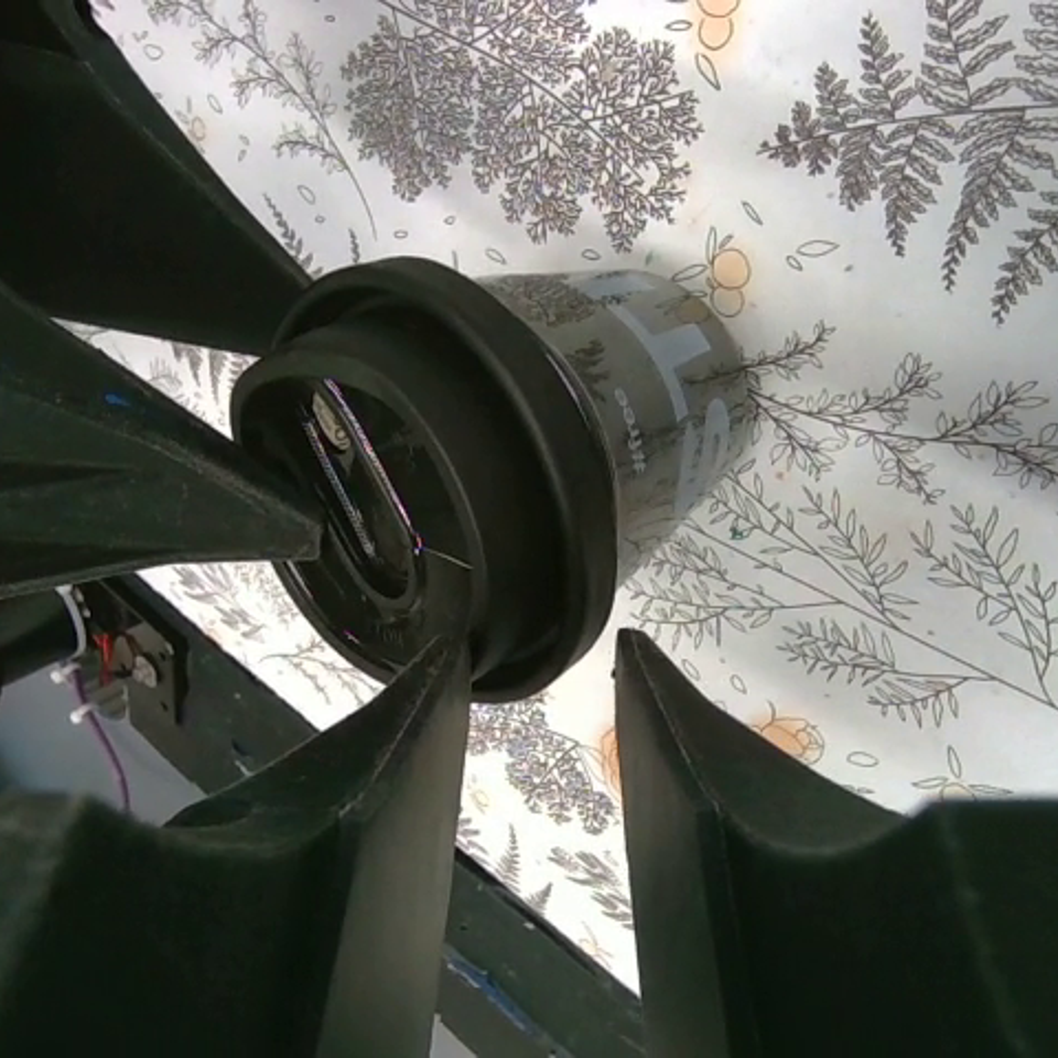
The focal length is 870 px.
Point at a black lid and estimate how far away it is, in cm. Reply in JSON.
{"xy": [404, 395], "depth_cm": 13.4}
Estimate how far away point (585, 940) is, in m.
0.346
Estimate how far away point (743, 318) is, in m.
0.215
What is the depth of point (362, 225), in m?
0.279
